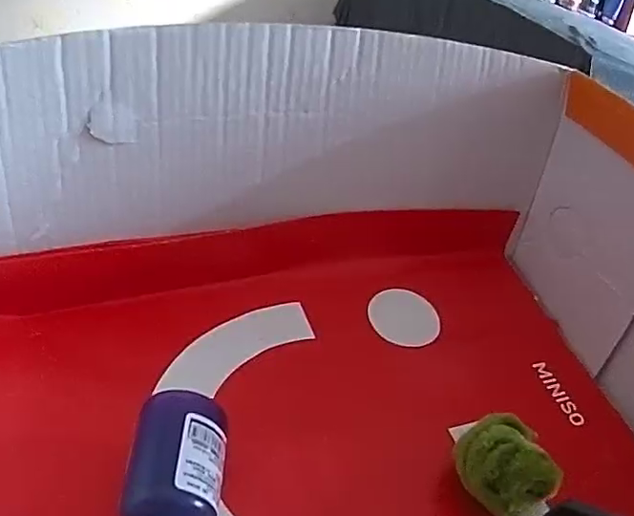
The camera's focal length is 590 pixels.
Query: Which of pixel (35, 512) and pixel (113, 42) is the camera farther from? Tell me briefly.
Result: Pixel (113, 42) is further.
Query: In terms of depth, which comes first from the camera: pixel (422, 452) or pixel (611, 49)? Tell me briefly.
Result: Pixel (422, 452).
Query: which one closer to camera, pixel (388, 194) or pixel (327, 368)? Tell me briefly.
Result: Closer: pixel (327, 368)
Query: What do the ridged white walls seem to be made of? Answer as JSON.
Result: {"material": "corrugated cardboard"}
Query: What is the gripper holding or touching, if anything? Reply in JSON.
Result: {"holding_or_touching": "possibly a fuzzy green object, but contact is unclear"}
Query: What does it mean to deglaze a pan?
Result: Loosening browned bits with liquid
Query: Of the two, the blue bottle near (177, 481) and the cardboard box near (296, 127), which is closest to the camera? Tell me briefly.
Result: The blue bottle is closer to the camera.
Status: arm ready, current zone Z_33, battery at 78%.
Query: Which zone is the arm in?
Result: The arm is in zone Z_33.
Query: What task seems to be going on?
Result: The gripper may be picking up or placing items on a red surface with white walls around it, though the exact task is unclear.
